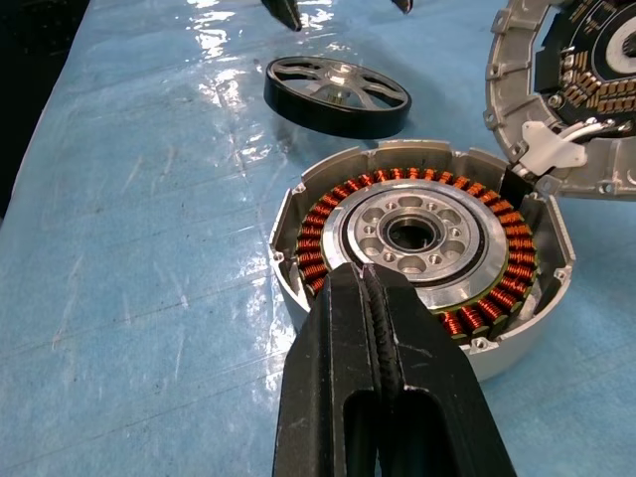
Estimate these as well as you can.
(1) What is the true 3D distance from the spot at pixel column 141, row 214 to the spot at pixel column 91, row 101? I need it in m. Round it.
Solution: They're about 0.16 m apart.
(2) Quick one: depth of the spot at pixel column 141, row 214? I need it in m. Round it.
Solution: It's 0.20 m away.
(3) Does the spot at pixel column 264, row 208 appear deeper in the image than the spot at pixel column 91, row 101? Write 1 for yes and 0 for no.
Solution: 0
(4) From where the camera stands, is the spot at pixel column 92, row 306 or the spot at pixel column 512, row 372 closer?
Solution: That would be the spot at pixel column 512, row 372.
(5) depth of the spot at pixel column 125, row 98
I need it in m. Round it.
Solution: 0.29 m from the camera.
